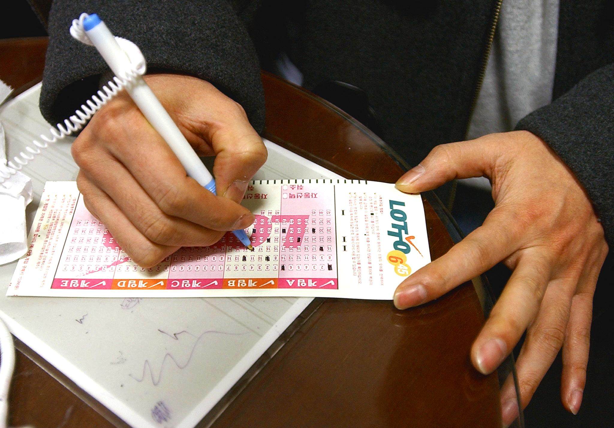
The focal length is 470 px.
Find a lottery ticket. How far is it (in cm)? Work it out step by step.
Location: (277, 265)
Opposite edges: (19, 262), (424, 237)
Span in pixels = sqrt((424 - 19)**2 + (262 - 237)**2) = 406 px
Actual span ~ 20.9 cm
Distance from the camera = focal length * actual span / span in pixels = 470 * 20.9 / 406 = 24.2 cm
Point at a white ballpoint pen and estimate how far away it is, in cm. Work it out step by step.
Location: (151, 107)
Opposite edges: (86, 17), (252, 249)
Span in pixels = sqrt((252 - 86)**2 + (249 - 17)**2) = 285 px
Actual span ~ 11.9 cm
Distance from the camera = focal length * actual span / span in pixels = 470 * 11.9 / 285 = 19.6 cm
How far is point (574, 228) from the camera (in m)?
0.267
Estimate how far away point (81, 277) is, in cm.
23.4
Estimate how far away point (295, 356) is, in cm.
21.8
